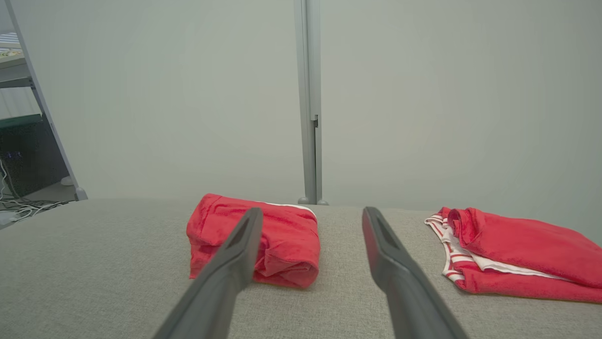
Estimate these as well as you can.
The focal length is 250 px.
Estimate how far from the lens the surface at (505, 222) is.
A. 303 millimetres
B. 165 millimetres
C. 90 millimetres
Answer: A. 303 millimetres
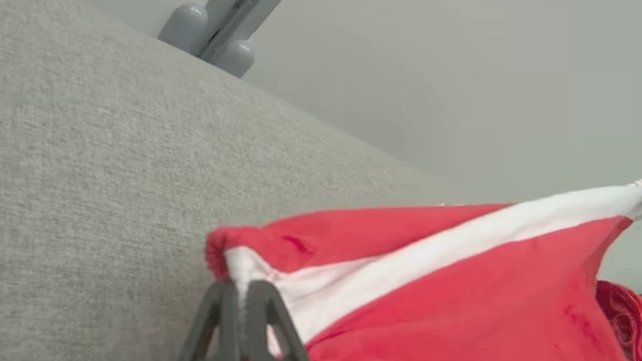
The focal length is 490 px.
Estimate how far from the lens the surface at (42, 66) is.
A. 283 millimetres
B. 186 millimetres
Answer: B. 186 millimetres
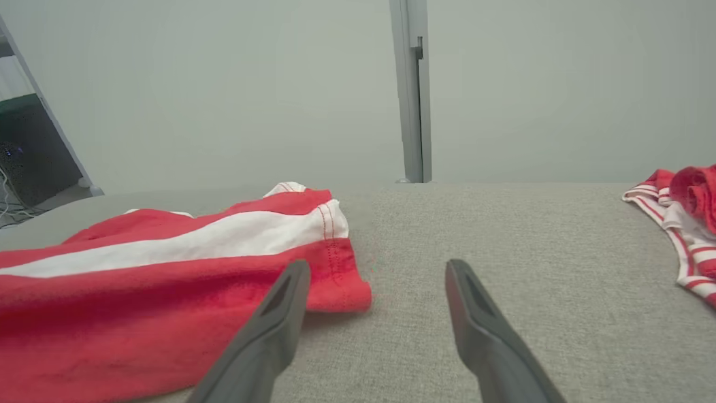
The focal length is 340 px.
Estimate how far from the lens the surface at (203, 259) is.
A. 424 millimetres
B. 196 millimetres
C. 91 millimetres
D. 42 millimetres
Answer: B. 196 millimetres
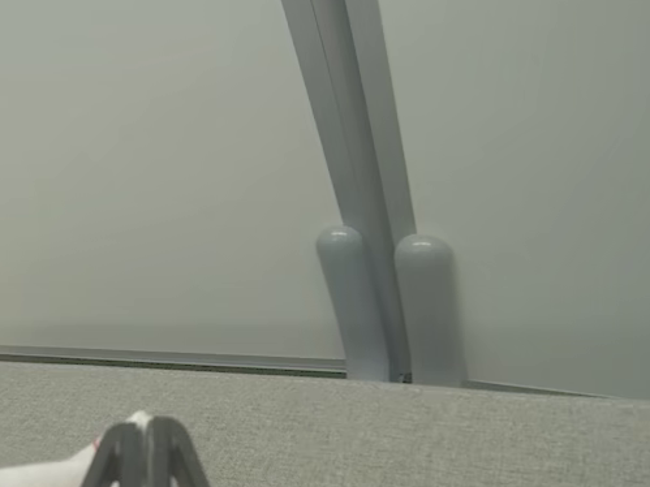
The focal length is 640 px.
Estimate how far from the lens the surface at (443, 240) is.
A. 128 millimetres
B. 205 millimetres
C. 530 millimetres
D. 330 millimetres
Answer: C. 530 millimetres
